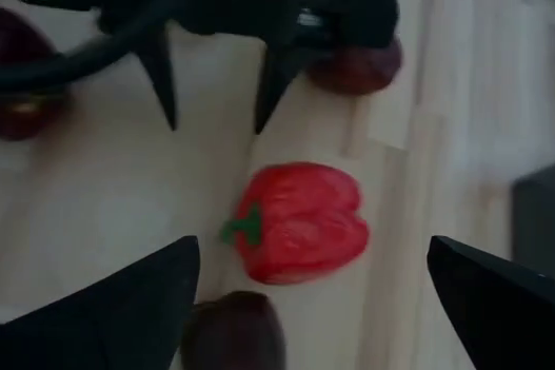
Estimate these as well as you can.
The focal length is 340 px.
forward gap from the gripper tips along the gripper's pointing direction to the pepper = 7.6 centimetres.
sideways alignment to the pepper = 0.3 centimetres left.
